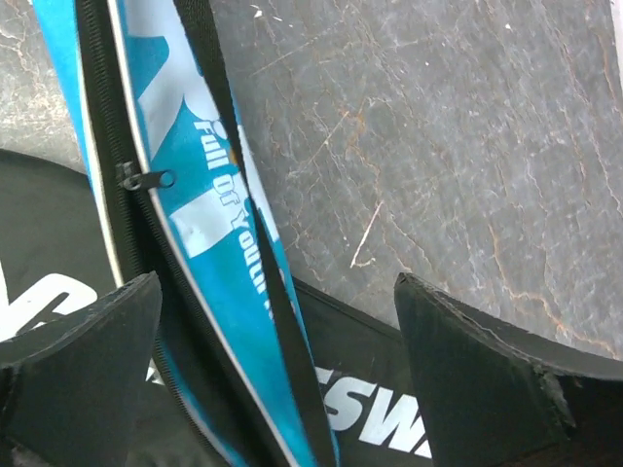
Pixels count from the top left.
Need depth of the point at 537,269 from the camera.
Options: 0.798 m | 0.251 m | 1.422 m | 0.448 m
0.448 m

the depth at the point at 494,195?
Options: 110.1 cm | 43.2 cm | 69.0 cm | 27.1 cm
43.2 cm

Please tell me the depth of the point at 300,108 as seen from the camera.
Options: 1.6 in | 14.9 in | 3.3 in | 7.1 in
14.9 in

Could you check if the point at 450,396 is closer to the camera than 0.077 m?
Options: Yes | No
No

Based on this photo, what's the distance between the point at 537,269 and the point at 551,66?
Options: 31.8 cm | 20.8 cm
20.8 cm

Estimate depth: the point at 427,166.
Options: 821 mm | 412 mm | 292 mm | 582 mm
412 mm

